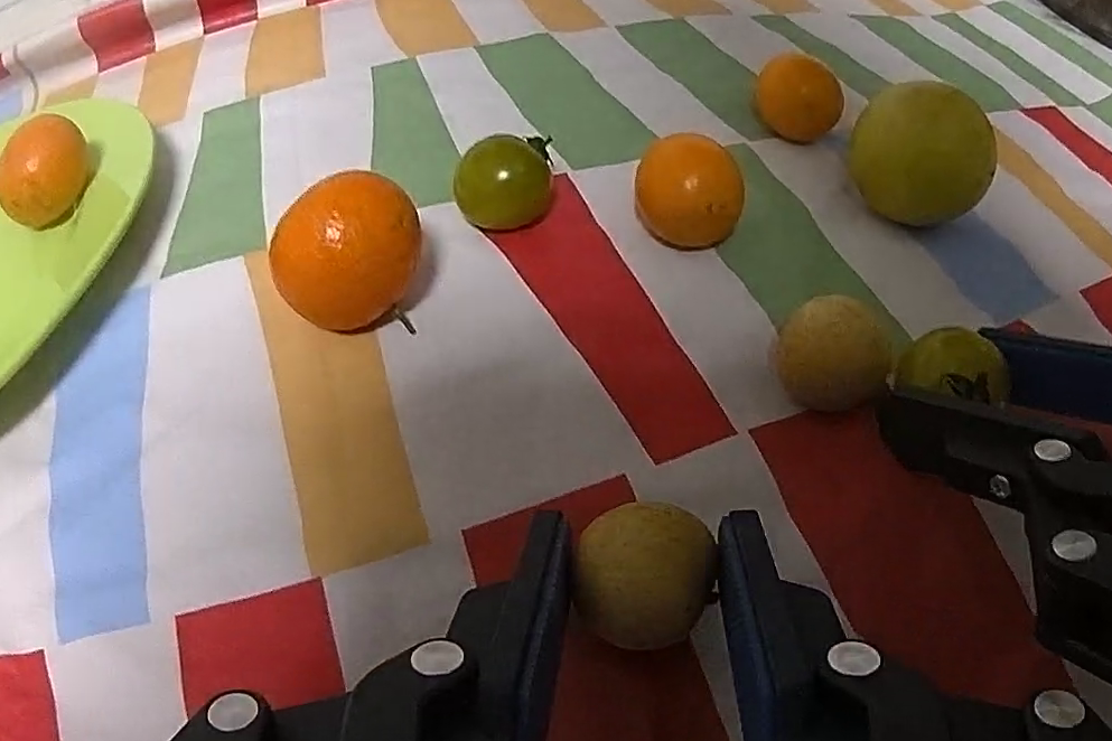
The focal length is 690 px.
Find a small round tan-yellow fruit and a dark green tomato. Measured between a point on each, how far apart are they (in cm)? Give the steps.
Small round tan-yellow fruit: at (644, 575), depth ≈ 10.5 cm
Dark green tomato: at (504, 180), depth ≈ 18.6 cm
Difference in the image plane ≈ 9.2 cm
Depth difference = 18.6 − 10.5 = 8.1 cm
Distance = √(difference in the image plane² + depth difference²) = √(9.2² + 8.1²) = 12.3 cm
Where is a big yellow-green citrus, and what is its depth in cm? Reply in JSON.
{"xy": [924, 152], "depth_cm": 19.2}
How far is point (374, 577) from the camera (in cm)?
12.8
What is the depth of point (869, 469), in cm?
15.5
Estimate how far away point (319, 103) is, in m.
0.25
